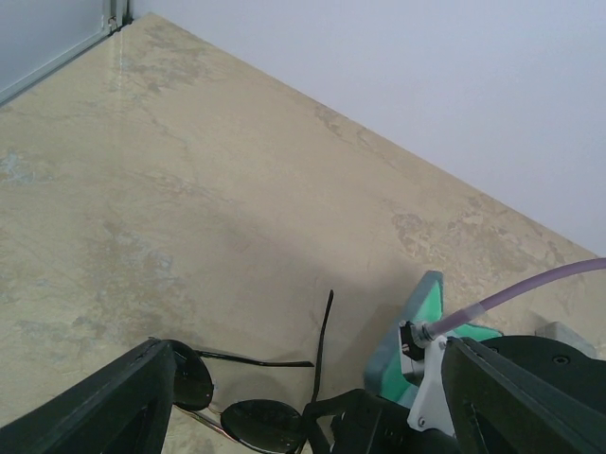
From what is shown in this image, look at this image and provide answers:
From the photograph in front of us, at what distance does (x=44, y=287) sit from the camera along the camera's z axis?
0.951 feet

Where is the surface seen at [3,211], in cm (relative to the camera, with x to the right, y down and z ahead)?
(-25.5, -1.4, 31.0)

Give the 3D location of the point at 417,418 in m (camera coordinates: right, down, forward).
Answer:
(0.067, 0.113, 0.219)

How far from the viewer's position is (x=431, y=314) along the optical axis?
0.377 m

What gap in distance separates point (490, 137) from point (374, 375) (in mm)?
448

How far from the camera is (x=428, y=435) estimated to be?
0.698 feet

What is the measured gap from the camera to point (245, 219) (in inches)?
16.06

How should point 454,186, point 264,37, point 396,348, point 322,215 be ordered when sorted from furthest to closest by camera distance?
point 454,186 → point 264,37 → point 322,215 → point 396,348

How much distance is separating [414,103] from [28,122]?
0.495 metres

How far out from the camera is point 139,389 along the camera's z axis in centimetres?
8.0

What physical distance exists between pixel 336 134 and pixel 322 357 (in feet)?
1.138

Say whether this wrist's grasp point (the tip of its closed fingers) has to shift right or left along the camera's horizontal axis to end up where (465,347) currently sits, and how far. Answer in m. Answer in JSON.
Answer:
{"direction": "right", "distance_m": 0.037}

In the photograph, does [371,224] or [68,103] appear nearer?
[68,103]

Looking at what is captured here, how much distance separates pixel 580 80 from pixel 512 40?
111 mm

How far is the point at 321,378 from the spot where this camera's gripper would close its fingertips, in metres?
0.267

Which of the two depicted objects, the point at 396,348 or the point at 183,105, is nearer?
the point at 396,348

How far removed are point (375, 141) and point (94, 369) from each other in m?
0.495

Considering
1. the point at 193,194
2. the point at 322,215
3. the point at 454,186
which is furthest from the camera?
the point at 454,186

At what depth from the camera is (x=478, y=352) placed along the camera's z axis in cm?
8.2

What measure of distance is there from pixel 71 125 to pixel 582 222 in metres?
0.793

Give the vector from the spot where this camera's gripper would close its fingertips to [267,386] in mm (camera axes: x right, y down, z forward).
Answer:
(-33, 102, 222)

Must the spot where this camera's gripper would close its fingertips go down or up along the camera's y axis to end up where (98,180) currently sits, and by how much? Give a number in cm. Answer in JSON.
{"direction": "up", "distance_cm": 8.1}

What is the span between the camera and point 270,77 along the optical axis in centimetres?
58.6

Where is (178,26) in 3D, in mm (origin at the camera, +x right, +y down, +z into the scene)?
(-194, -311, 564)

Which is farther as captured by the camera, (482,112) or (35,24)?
(482,112)

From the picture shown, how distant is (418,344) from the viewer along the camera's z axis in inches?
9.96

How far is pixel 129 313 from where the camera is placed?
305mm
